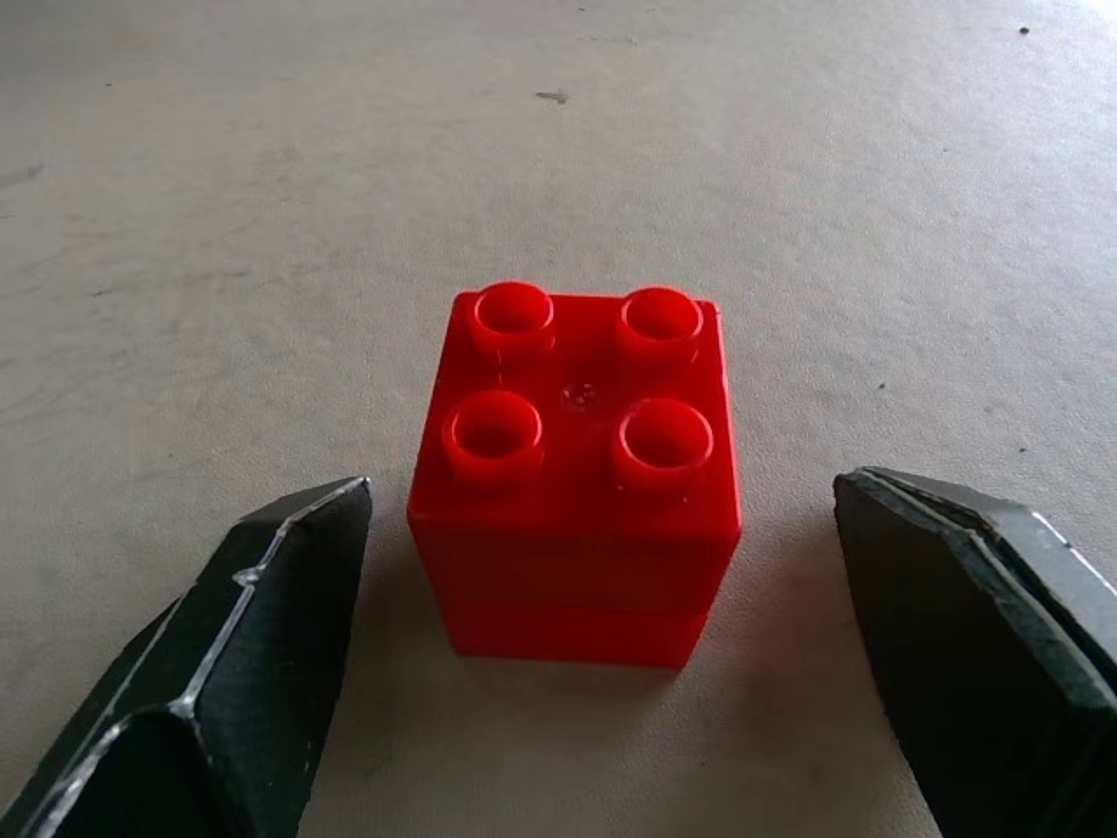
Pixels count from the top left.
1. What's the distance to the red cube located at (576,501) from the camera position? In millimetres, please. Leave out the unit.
71
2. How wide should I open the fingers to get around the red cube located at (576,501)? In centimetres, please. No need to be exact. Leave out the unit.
3
